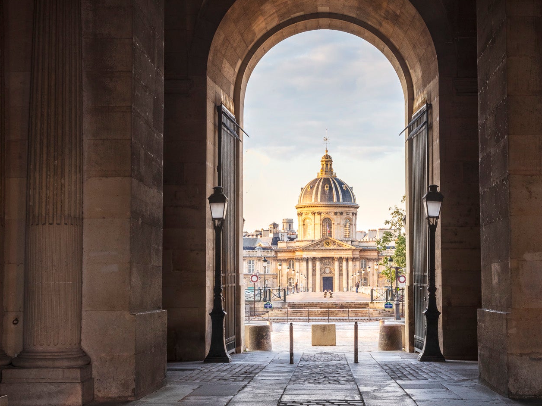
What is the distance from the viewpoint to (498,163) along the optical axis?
38.9ft

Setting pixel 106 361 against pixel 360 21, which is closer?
pixel 106 361

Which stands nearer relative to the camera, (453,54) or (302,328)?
(453,54)

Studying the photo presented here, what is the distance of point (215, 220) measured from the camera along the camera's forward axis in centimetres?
1806

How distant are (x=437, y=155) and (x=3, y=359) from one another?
11.5 metres

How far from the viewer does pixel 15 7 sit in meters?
11.5

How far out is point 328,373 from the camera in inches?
596

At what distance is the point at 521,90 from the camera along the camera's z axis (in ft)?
37.0

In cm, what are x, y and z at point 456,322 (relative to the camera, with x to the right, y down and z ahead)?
(433, 279, 1838)

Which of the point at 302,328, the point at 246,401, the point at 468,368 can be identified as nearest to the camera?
the point at 246,401

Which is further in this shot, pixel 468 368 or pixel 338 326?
pixel 338 326

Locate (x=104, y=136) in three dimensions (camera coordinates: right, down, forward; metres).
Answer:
(-2.33, -0.93, 11.42)

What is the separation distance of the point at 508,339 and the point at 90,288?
19.2 feet

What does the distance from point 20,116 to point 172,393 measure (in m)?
4.56

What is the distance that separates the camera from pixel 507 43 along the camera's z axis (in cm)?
1133

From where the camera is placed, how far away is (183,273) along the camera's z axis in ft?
61.4

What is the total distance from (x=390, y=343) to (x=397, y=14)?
9.57 meters

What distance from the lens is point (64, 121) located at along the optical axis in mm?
11123

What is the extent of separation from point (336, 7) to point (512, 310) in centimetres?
1333

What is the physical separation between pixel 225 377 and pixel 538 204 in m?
6.44

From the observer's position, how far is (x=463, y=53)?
18.3 m

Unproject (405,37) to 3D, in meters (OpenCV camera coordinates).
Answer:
(3.61, -4.44, 21.10)

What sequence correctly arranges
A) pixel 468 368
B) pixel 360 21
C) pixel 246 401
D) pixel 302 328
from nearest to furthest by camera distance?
pixel 246 401
pixel 468 368
pixel 360 21
pixel 302 328
